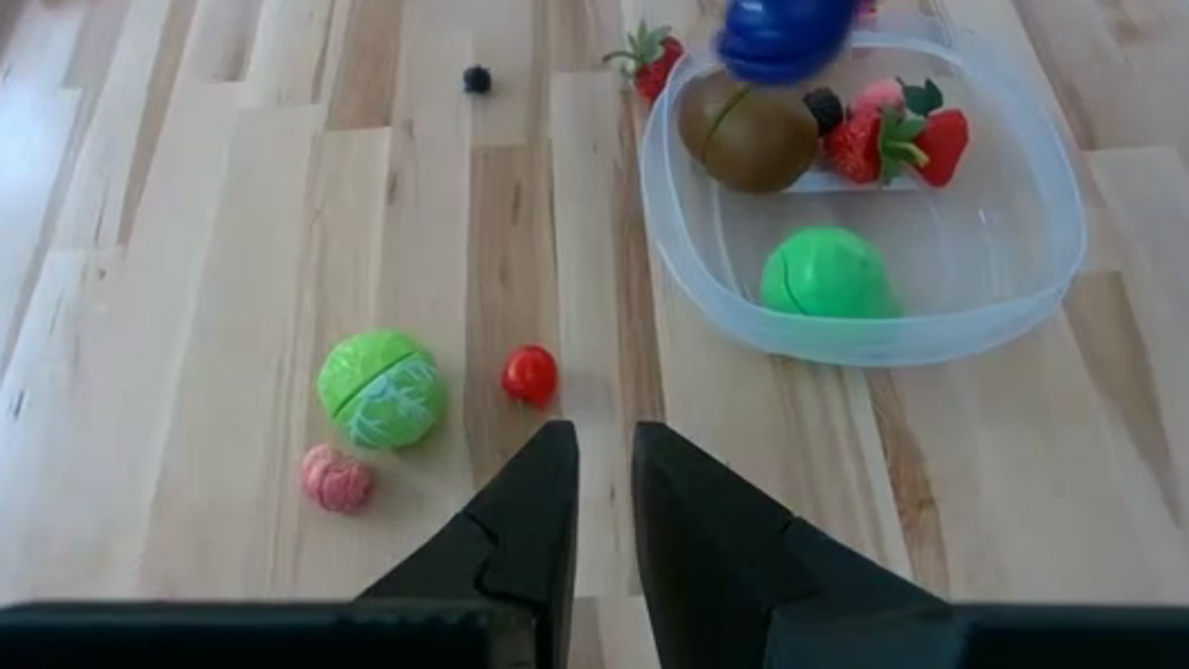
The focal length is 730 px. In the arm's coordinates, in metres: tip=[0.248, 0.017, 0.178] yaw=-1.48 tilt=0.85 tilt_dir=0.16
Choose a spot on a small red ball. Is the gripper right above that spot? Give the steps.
Small red ball: pixel (527, 374)
Spot straight below the gripper: (620, 624)
Offset right in the image ≈ -0.035 m
Offset up in the image ≈ 0.098 m
Image right, in the arm's axes = (cos(yaw), sin(yaw)) = (cos(-1.48), sin(-1.48)) = (0.091, -0.996)
Image up, in the arm's axes = (-sin(yaw), cos(yaw)) = (0.996, 0.091)
Move = offset right × image right + offset up × image up = -0.035 × (0.091, -0.996) + 0.098 × (0.996, 0.091) = (0.094, 0.044) m
Goal = tip + move = (0.248, 0.017) + (0.094, 0.044) = (0.342, 0.061) m
Length of the move = √(0.094² + 0.044²) = 0.104 m
Lined up (within 0.02 m)? 0.104 ≥ 0.02, so no
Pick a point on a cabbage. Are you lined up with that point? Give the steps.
Cabbage: pixel (378, 389)
Spot straight below the gripper: (620, 624)
Offset right in the image ≈ -0.093 m
Offset up in the image ≈ 0.084 m
Image right, in the arm's axes = (cos(yaw), sin(yaw)) = (cos(-1.48), sin(-1.48)) = (0.091, -0.996)
Image up, in the arm's axes = (-sin(yaw), cos(yaw)) = (0.996, 0.091)
Move = offset right × image right + offset up × image up = -0.093 × (0.091, -0.996) + 0.084 × (0.996, 0.091) = (0.075, 0.100) m
Goal = tip + move = (0.248, 0.017) + (0.075, 0.100) = (0.323, 0.117) m
Length of the move = √(0.075² + 0.100²) = 0.125 m
Lined up (within 0.02 m)? 0.125 ≥ 0.02, so no
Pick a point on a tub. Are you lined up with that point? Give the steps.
Tub: pixel (866, 324)
Spot straight below the gripper: (620, 624)
Offset right in the image ≈ 0.103 m
Offset up in the image ≈ 0.108 m
Image right, in the arm's axes = (cos(yaw), sin(yaw)) = (cos(-1.48), sin(-1.48)) = (0.091, -0.996)
Image up, in the arm's axes = (-sin(yaw), cos(yaw)) = (0.996, 0.091)
Move = offset right × image right + offset up × image up = 0.103 × (0.091, -0.996) + 0.108 × (0.996, 0.091) = (0.117, -0.093) m
Goal = tip + move = (0.248, 0.017) + (0.117, -0.093) = (0.365, -0.076) m
Length of the move = √(0.117² + (-0.093)²) = 0.149 m
Lined up (within 0.02 m)? 0.149 ≥ 0.02, so no
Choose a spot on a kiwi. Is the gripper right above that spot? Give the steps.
Kiwi: pixel (749, 134)
Spot straight below the gripper: (620, 624)
Offset right in the image ≈ 0.067 m
Offset up in the image ≈ 0.202 m
Image right, in the arm's axes = (cos(yaw), sin(yaw)) = (cos(-1.48), sin(-1.48)) = (0.091, -0.996)
Image up, in the arm's axes = (-sin(yaw), cos(yaw)) = (0.996, 0.091)
Move = offset right × image right + offset up × image up = 0.067 × (0.091, -0.996) + 0.202 × (0.996, 0.091) = (0.207, -0.048) m
Goal = tip + move = (0.248, 0.017) + (0.207, -0.048) = (0.455, -0.031) m
Length of the move = √(0.207² + (-0.048)²) = 0.212 m
Lined up (within 0.02 m)? 0.212 ≥ 0.02, so no
